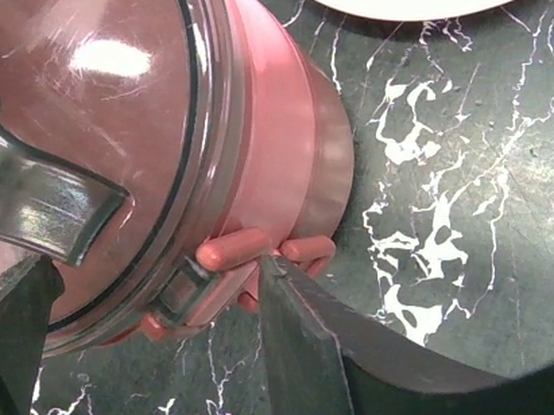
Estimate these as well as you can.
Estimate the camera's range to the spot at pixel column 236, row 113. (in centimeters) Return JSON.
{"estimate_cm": 15}

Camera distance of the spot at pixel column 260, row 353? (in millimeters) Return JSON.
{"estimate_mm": 320}

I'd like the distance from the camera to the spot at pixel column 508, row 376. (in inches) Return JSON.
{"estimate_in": 11}

